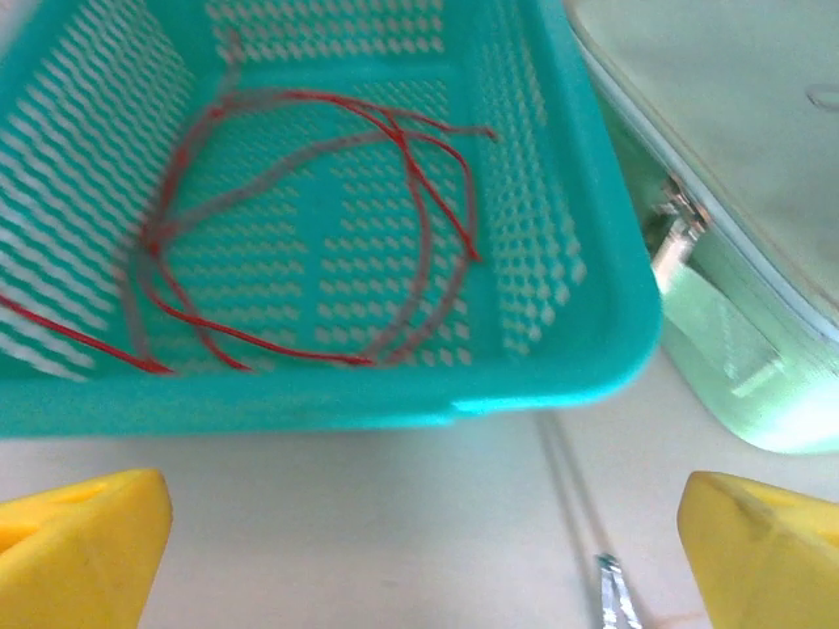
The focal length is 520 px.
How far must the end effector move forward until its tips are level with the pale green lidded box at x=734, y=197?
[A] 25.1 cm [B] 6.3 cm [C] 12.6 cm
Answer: C
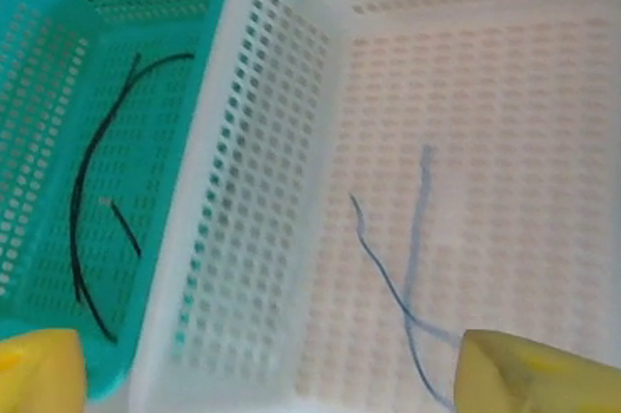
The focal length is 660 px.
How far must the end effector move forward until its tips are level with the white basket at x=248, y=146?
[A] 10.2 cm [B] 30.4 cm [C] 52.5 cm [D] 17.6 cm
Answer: B
